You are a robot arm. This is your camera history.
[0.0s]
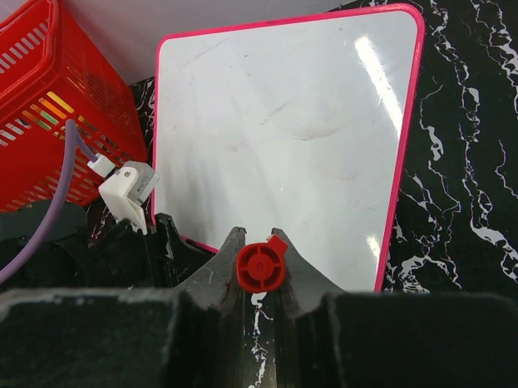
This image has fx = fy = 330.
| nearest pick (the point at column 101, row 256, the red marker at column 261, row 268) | The red marker at column 261, row 268. |
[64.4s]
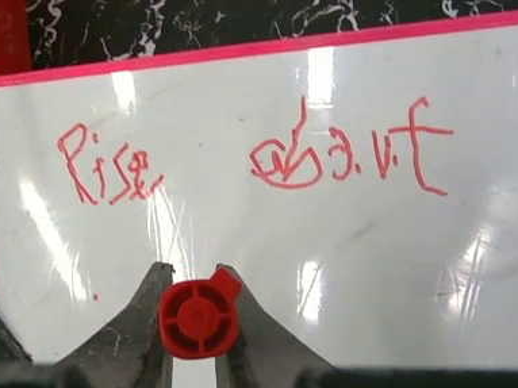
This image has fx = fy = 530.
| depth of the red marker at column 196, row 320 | 10 centimeters. |
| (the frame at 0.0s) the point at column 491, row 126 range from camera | 37 centimeters. |
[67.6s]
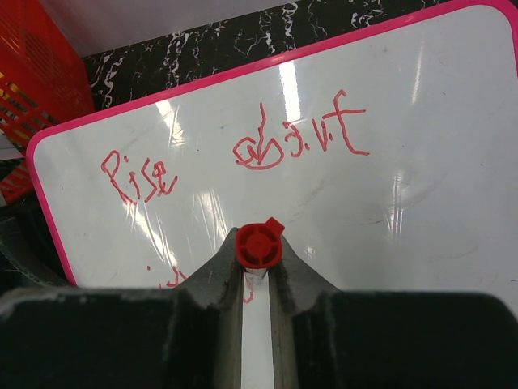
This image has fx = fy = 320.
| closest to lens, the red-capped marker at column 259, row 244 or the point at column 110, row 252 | The red-capped marker at column 259, row 244. |
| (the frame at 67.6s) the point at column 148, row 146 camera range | 23 centimeters. |
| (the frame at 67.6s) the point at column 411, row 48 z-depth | 19 centimeters. |
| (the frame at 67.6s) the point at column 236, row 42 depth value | 54 centimeters. |
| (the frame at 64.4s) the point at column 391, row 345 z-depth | 26 centimeters. |
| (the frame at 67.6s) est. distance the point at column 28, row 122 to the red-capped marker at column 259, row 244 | 45 centimeters. |
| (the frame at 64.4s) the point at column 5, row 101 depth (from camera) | 28 centimeters. |
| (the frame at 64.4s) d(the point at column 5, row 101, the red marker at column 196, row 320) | 23 centimeters. |
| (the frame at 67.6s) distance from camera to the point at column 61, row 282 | 25 centimeters. |
